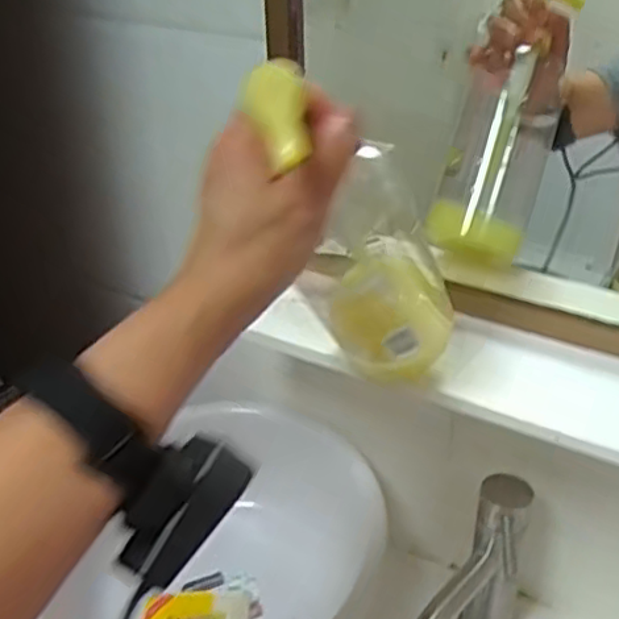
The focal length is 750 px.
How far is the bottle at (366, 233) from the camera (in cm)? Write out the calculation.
Endpoints: (284, 59), (408, 380)
Actual size ≈ 20.3 cm
Size in pixels = sqrt((408 - 284)^2 + (380 - 59)^2) = 344 px
Depth = focal length * actual size / size in pixels = 750 * 20.3 / 344 = 44.3 cm
